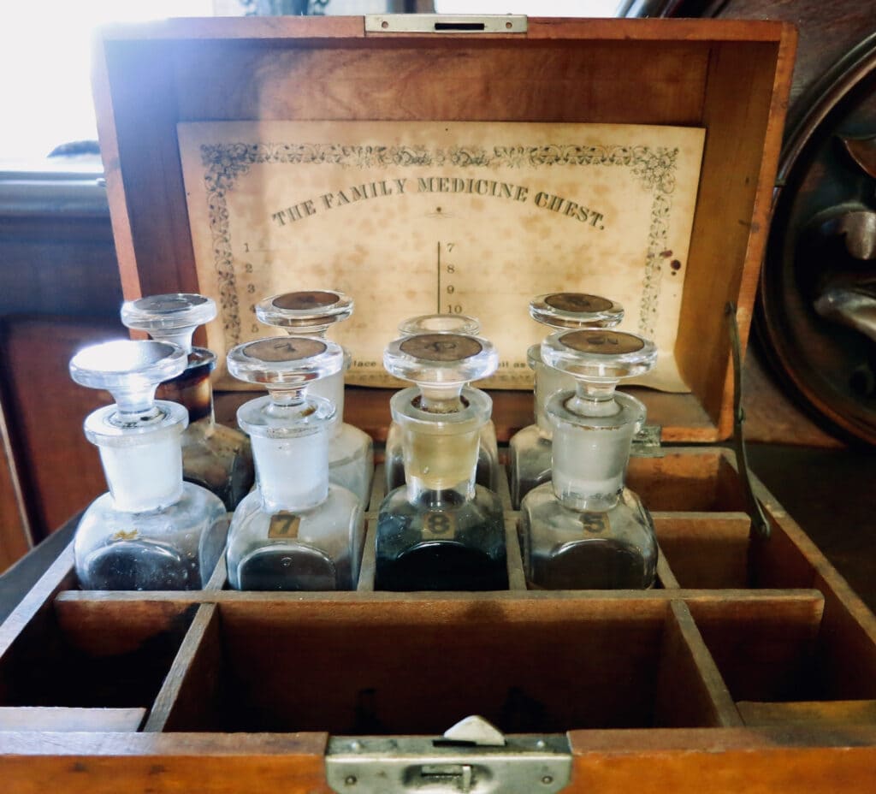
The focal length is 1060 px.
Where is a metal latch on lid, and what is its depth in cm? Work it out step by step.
Location: (446, 23)
Edges: (365, 23), (526, 23)
Apparent size = 526 − 365 = 161 px
Real size ≈ 5.6 cm
Distance = focal length × real size ÷ apparent size = 1060 × 5.6 ÷ 161 = 36.9 cm
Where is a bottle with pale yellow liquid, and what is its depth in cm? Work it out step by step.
Location: (440, 471)
Edges: (440, 333), (440, 589)
Apparent size = 589 − 333 = 256 px
Real size ≈ 8.6 cm
Distance = focal length × real size ÷ apparent size = 1060 × 8.6 ÷ 256 = 35.6 cm
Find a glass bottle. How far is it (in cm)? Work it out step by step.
Location: (591, 471)
Edges: (584, 587), (600, 329)
Apparent size = √((600 − 584)² + (587 − 329)²) = 258 px
Real size ≈ 8.7 cm
Distance = focal length × real size ÷ apparent size = 1060 × 8.7 ÷ 258 = 35.7 cm
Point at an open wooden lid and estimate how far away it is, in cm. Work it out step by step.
Location: (468, 91)
Edges: (100, 91), (772, 170)
Apparent size = √((772 − 100)² + (170 − 91)²) = 677 px
Real size ≈ 28.3 cm
Distance = focal length × real size ÷ apparent size = 1060 × 28.3 ÷ 677 = 44.3 cm
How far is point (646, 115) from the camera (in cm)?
45.6
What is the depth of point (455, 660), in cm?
35.0
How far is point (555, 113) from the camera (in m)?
0.456
